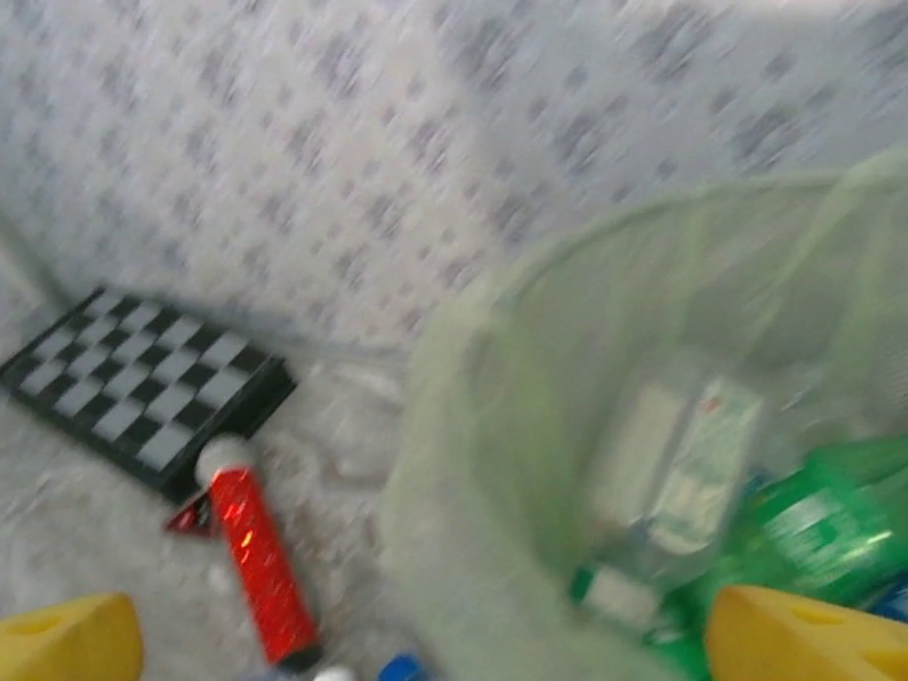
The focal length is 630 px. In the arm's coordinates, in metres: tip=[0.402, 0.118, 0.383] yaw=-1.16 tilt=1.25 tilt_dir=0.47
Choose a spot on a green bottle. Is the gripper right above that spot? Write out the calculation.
Green bottle: pixel (817, 520)
Going straight down, the gripper lands: below the image
Gap right in the image: about 0.137 m
Gap up in the image: about 0.104 m
Image right, in the arm's axes = (cos(yaw), sin(yaw)) = (cos(-1.16), sin(-1.16)) = (0.399, -0.917)
Image up, in the arm's axes = (-sin(yaw), cos(yaw)) = (0.917, 0.399)
Move = gap right * image right + gap up * image up = 0.137 * (0.399, -0.917) + 0.104 * (0.917, 0.399) = (0.150, -0.084) m
Target = tip + move = (0.402, 0.118) + (0.150, -0.084) = (0.552, 0.034) m
Length of the move = sqrt(0.150^2 + (-0.084)^2) = 0.172 m
Lined up (within 0.02 m)? 0.172 >= 0.02, so no
